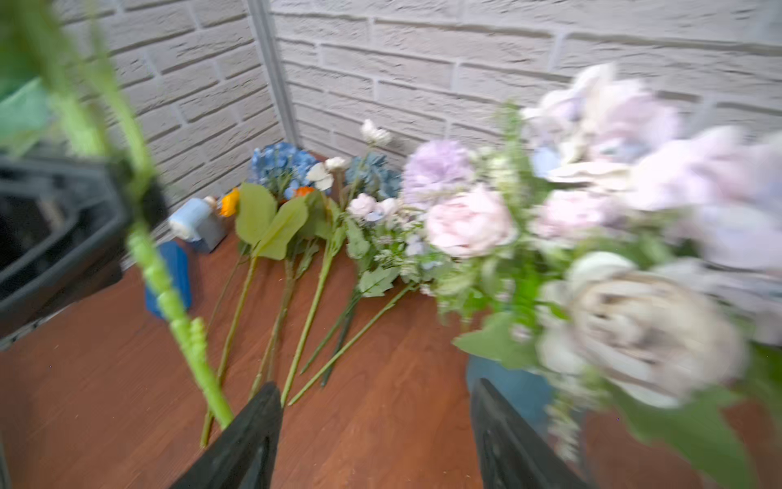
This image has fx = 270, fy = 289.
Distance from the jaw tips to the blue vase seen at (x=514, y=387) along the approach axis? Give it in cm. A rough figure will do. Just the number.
12
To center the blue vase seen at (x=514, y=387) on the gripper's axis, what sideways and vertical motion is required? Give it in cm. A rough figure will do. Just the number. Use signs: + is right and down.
(14, 16)
